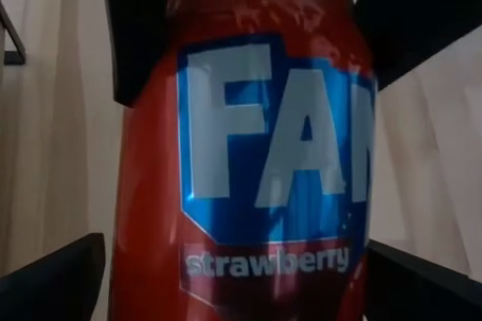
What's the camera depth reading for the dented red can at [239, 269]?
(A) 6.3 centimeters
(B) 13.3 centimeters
A
